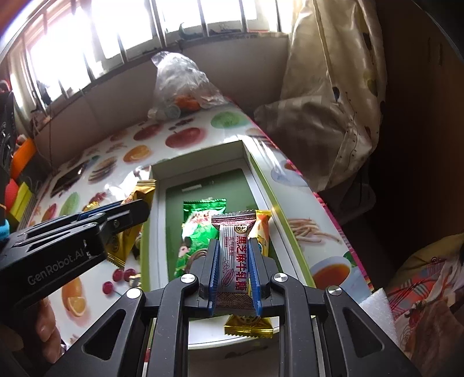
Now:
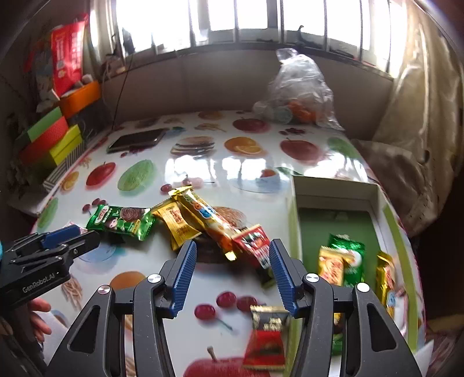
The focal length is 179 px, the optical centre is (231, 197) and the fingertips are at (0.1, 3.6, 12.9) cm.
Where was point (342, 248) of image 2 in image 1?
[199, 210]
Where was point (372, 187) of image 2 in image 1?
[237, 144]
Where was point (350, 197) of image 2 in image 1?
[220, 161]
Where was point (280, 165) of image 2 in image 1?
[160, 159]
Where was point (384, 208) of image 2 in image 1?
[250, 159]
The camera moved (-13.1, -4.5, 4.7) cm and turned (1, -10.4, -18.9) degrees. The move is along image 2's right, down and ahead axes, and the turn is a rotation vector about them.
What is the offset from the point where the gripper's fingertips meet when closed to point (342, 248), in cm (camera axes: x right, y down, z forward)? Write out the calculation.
Same point in image 1: (199, 210)
Lens distortion: too large to triangulate
Depth by eye ≈ 16.8 cm
Right of the camera ≈ 12.6 cm
Down from the camera ≈ 5.8 cm
From the fingertips = (right, down, depth) − fingertips = (12.6, 5.8, 16.8) − (0.1, 3.6, 12.9) = (12.5, 2.2, 3.9) cm
Between the fingers? no
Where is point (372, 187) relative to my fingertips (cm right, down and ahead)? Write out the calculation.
Same point in image 1: (237, 144)
Lens distortion: too large to triangulate
Depth by eye ≈ 20.5 cm
Right of the camera ≈ 21.1 cm
Down from the camera ≈ -1.5 cm
From the fingertips = (right, down, depth) − fingertips = (21.1, -1.5, 20.5) − (0.1, 3.6, 12.9) = (21.0, -5.1, 7.6) cm
Between the fingers? no
